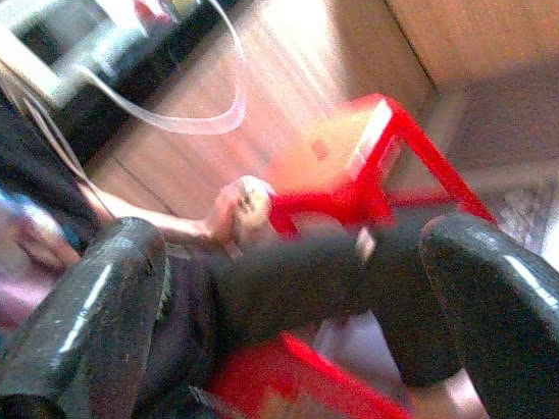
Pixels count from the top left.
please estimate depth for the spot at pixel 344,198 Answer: The spot at pixel 344,198 sits about 761 millimeters away.
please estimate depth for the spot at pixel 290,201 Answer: The spot at pixel 290,201 sits about 825 millimeters away.
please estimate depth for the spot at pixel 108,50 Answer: The spot at pixel 108,50 sits about 1010 millimeters away.
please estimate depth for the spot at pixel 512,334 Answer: The spot at pixel 512,334 sits about 70 millimeters away.
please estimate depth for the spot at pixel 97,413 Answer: The spot at pixel 97,413 sits about 64 millimeters away.
